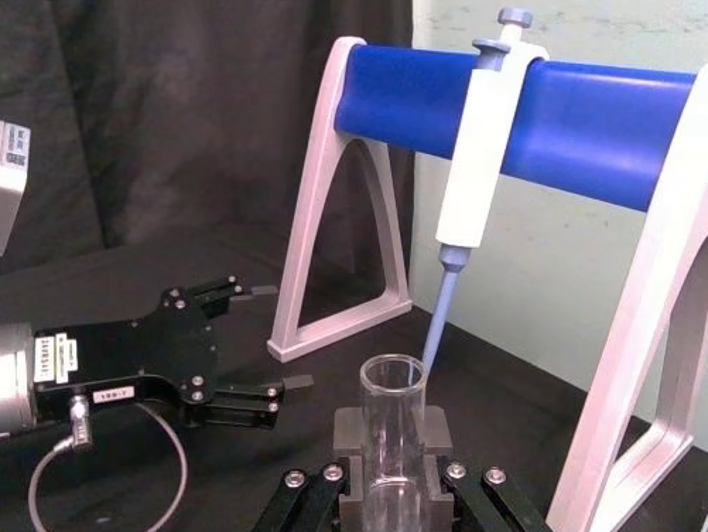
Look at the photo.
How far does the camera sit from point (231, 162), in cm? 77.5
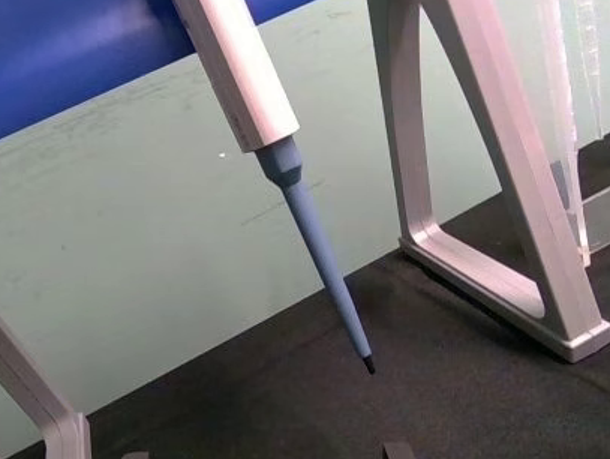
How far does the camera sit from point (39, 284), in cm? 63.2
